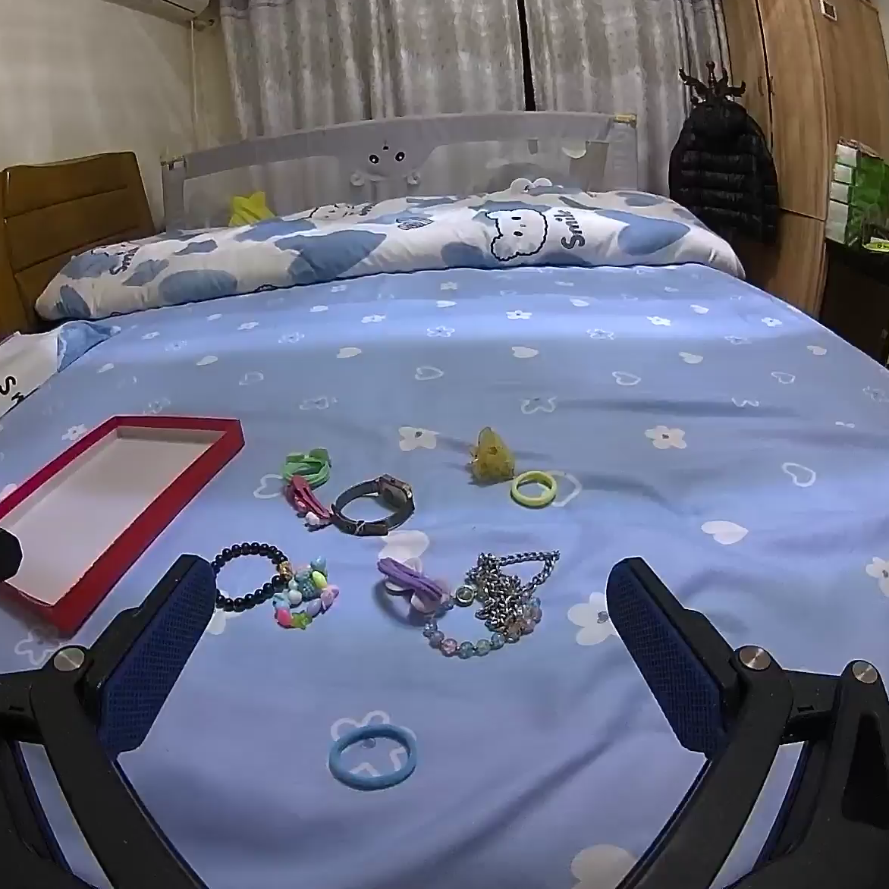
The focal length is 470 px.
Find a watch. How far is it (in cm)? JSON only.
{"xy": [393, 493], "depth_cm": 37.3}
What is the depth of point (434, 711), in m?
0.205
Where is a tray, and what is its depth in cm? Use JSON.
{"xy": [86, 517], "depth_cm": 37.0}
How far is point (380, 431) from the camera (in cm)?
47.2
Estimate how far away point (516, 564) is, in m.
0.296
